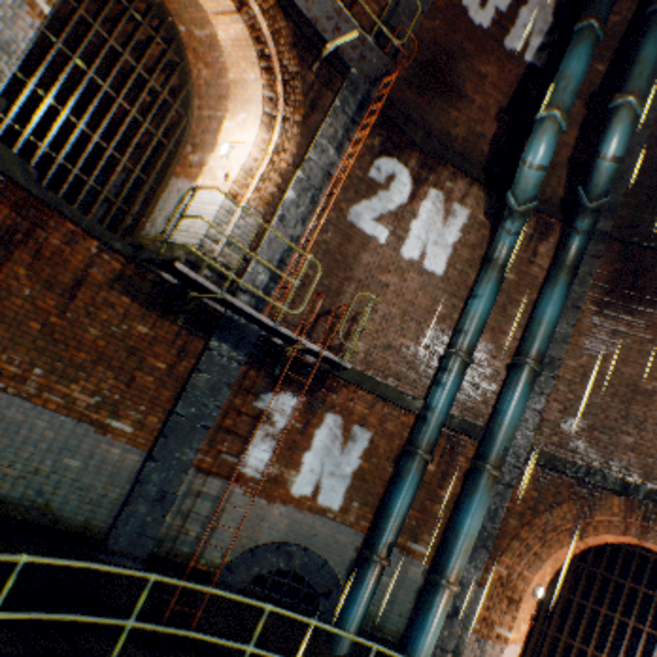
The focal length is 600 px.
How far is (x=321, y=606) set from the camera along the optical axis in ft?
33.9

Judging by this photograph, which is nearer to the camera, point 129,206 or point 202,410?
point 202,410

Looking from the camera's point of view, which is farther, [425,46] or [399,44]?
[425,46]

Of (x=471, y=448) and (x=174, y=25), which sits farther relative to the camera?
(x=174, y=25)

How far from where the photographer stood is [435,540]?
10.7 m

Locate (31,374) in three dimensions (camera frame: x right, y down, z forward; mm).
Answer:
(-3938, 700, 9035)

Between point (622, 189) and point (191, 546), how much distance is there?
1078cm

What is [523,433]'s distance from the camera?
10861mm

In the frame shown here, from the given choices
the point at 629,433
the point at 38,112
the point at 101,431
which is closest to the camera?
the point at 101,431

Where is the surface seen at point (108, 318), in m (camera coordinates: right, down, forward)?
(-3.12, -0.08, 9.65)

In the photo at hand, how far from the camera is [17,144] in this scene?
11.1m

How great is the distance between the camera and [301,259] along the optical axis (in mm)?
11345

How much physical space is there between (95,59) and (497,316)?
8.54m

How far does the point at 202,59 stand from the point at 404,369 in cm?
710

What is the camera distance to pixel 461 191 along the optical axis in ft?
41.0

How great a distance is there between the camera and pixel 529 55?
12790 millimetres

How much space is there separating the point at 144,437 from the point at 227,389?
4.78 ft

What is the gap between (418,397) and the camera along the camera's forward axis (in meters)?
11.5

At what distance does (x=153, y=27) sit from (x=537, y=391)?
406 inches

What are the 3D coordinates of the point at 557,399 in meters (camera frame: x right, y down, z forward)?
(4.49, 1.39, 11.11)

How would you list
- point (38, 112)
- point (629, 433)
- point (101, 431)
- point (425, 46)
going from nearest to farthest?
point (101, 431) → point (629, 433) → point (38, 112) → point (425, 46)

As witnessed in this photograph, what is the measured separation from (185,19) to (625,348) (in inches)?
408

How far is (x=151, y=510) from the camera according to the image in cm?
988
